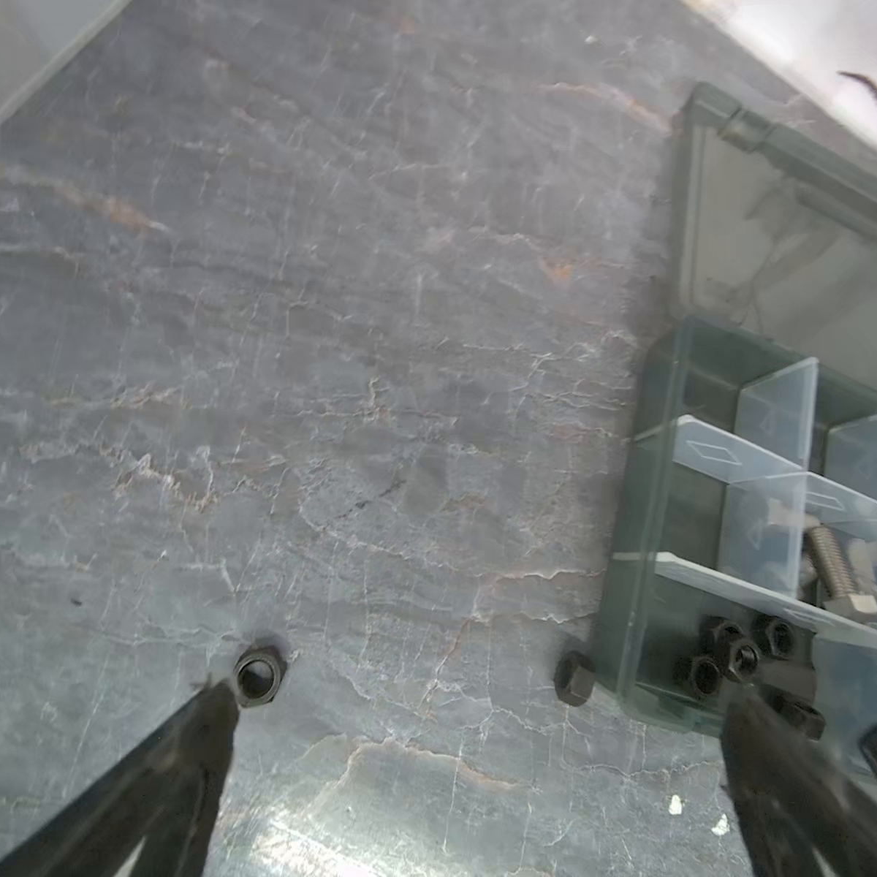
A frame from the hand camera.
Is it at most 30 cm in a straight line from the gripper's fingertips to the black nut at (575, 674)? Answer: yes
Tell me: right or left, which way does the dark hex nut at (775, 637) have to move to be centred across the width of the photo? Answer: left
